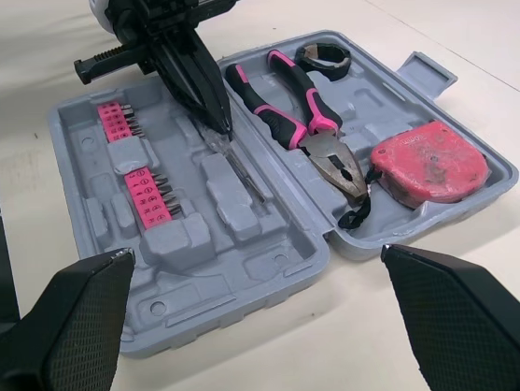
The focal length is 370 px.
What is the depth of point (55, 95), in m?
0.31
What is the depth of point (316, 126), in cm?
25.5
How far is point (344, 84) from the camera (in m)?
0.30
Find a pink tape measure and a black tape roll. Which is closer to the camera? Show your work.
Pink tape measure: pixel (427, 162), depth ≈ 22.9 cm
Black tape roll: pixel (325, 60), depth ≈ 31.7 cm
Depths: 22.9 < 31.7
Answer: pink tape measure
